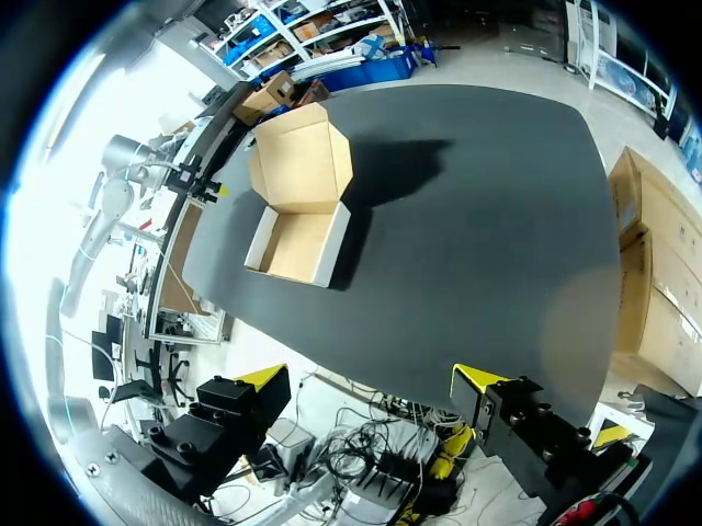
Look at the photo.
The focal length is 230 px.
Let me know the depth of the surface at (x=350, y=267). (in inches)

15 inches

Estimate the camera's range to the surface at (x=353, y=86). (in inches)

71 inches

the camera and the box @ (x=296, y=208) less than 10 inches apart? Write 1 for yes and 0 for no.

0

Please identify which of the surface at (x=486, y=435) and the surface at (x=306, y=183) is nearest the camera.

the surface at (x=486, y=435)

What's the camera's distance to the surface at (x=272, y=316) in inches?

17 inches

